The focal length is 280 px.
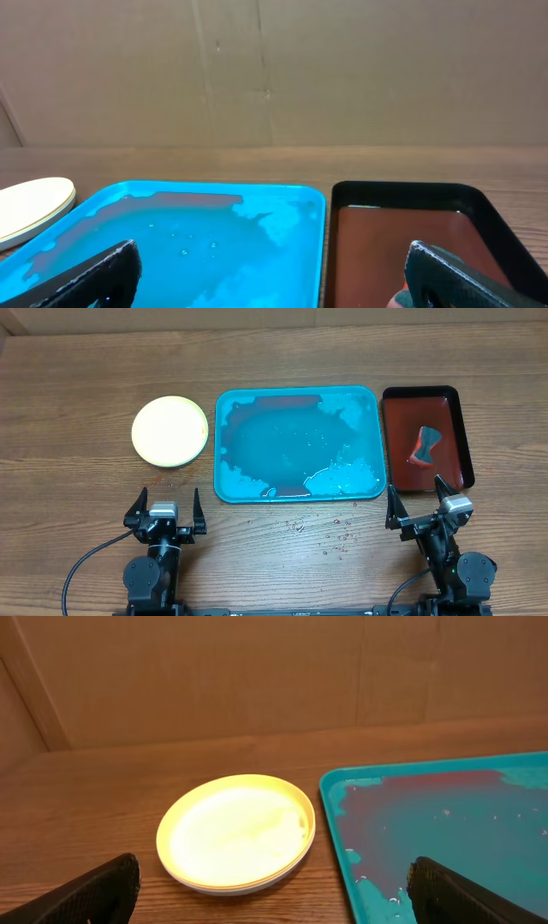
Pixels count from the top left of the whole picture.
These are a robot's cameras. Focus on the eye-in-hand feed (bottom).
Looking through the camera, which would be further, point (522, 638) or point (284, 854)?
point (522, 638)

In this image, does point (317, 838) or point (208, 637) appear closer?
point (317, 838)

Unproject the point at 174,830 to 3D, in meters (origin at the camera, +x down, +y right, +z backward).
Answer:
(0.074, -0.123, -0.337)

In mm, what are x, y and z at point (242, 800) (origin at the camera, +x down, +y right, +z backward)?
(41, -46, -389)

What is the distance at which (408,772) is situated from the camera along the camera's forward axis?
1.397 ft

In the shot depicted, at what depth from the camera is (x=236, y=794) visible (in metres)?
0.40

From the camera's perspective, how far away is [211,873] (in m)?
0.29

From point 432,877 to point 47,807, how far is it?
543mm

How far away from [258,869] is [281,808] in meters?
0.10

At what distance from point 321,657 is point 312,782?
0.889 ft

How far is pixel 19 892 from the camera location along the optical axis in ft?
0.98

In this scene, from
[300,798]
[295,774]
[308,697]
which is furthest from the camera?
[308,697]

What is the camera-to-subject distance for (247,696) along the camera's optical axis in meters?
0.59

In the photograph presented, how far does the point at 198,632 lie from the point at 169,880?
448 millimetres

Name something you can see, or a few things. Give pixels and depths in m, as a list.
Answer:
- tray (355, 839): 0.319 m

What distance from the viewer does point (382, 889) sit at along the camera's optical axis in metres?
0.26

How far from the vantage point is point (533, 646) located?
1.773 feet

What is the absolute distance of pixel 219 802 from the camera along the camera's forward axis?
38.7 cm
